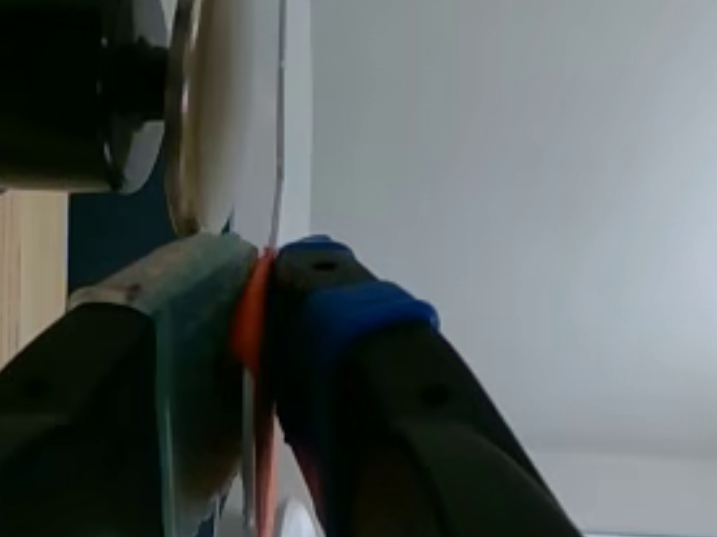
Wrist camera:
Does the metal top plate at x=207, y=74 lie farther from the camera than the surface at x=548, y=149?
no
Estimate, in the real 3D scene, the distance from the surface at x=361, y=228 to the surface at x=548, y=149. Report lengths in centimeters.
39.9
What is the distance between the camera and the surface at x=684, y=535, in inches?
100.3
